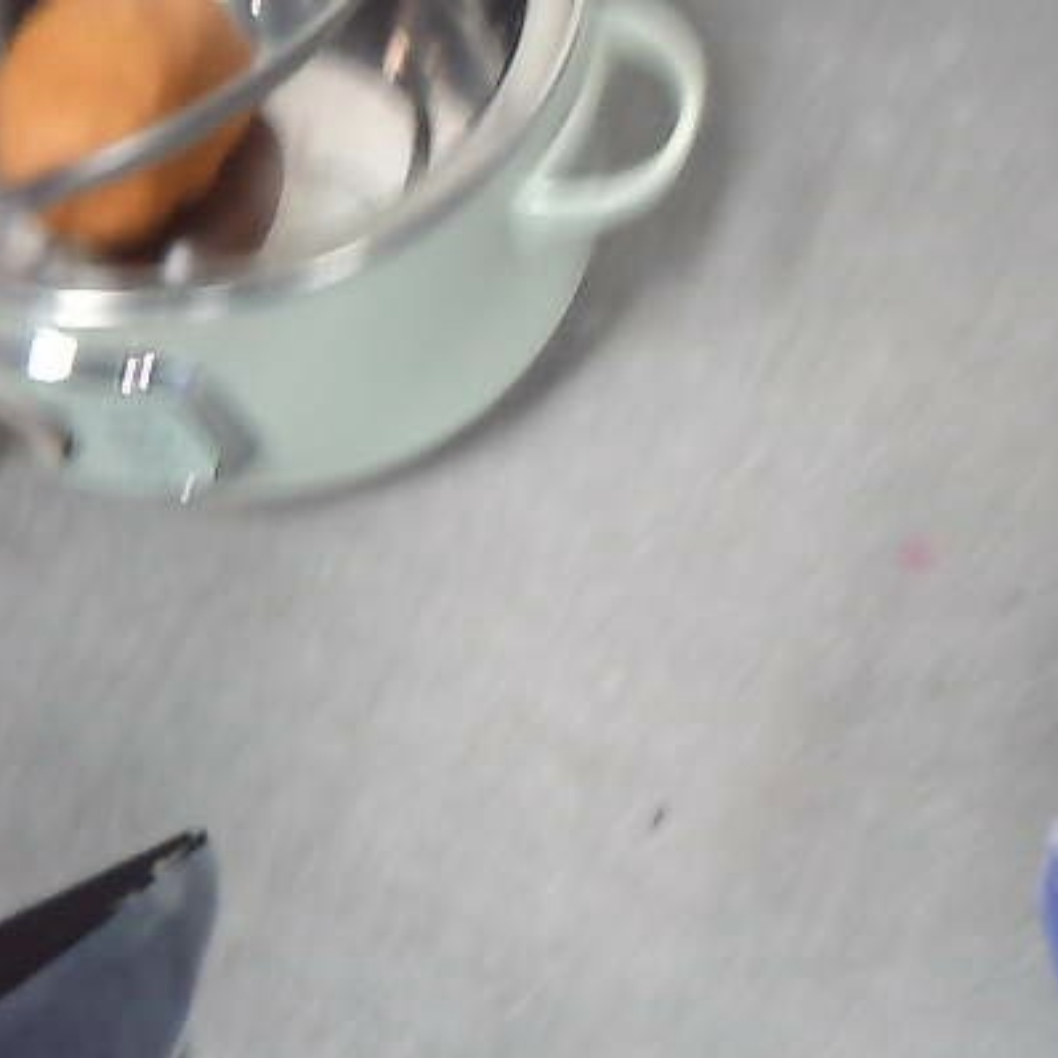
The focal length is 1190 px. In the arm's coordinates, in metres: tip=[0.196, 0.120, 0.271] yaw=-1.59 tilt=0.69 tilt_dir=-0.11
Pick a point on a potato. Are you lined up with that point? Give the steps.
Potato: at (112, 120)
Spot straight below the gripper: (583, 966)
Error right in the picture ≈ -0.139 m
Error up in the picture ≈ 0.218 m
Picture right, in the arm's axes = (cos(yaw), sin(yaw)) = (cos(-1.59), sin(-1.59)) = (-0.019, -1.000)
Picture up, in the arm's axes = (-sin(yaw), cos(yaw)) = (1.000, -0.019)
Move = error right * picture right + error up * picture up = -0.139 * (-0.019, -1.000) + 0.218 * (1.000, -0.019) = (0.221, 0.135) m
Goal = tip + move = (0.196, 0.120) + (0.221, 0.135) = (0.417, 0.255) m
Length of the move = sqrt(0.221^2 + 0.135^2) = 0.259 m
Lined up (within 0.02 m)? 0.259 >= 0.02, so no
